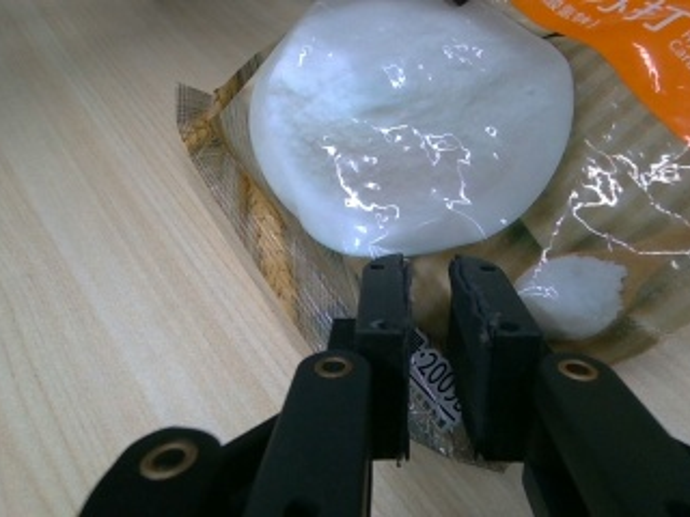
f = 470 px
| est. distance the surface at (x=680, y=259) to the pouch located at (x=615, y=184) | 2.3 cm |
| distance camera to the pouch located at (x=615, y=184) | 10.9 cm |
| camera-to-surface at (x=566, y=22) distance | 12.5 cm |
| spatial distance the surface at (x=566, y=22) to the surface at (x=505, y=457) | 11.7 cm |
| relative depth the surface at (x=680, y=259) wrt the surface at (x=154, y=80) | -8.7 cm |
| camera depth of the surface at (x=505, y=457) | 7.2 cm |
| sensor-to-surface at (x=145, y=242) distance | 15.8 cm |
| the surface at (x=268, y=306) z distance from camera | 14.1 cm |
